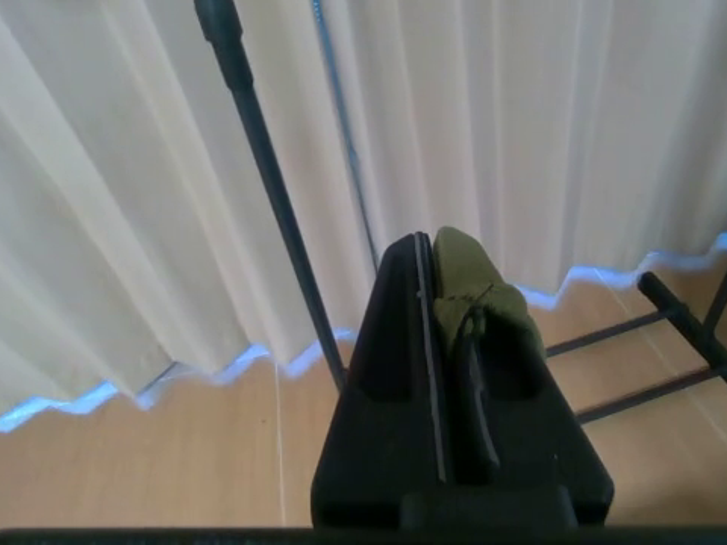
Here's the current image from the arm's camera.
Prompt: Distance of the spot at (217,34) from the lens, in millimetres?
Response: That's 427 mm.

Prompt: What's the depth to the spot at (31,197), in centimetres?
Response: Close to 83.7 cm.

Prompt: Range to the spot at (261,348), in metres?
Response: Somewhere near 1.173 m.

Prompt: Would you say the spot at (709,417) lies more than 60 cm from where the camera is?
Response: yes

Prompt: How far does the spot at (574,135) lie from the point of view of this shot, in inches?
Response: The depth is 34.3 in.

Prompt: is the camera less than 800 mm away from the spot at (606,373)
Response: no

